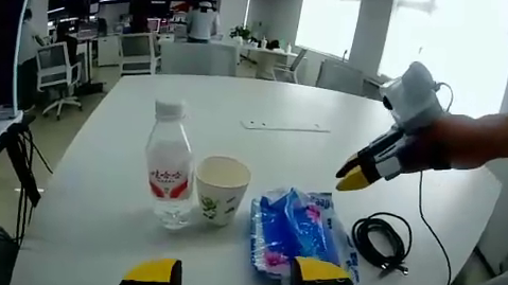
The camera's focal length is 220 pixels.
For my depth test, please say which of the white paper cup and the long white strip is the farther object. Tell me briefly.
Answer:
the long white strip
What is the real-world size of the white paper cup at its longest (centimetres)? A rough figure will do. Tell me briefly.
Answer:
That's around 10 cm.
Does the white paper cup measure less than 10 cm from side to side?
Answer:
yes
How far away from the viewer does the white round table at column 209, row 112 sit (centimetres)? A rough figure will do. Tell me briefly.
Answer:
Its depth is about 65 cm.
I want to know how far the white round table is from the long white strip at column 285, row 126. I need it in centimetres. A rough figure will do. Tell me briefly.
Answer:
About 23 cm, straight-line.
